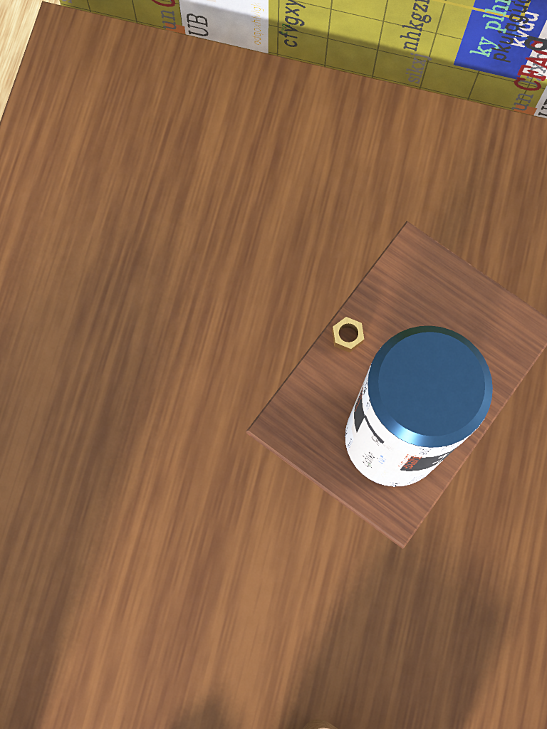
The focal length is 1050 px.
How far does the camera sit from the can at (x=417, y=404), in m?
0.437 m

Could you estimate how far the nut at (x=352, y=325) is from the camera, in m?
0.579 m

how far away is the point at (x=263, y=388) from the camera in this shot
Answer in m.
0.838 m

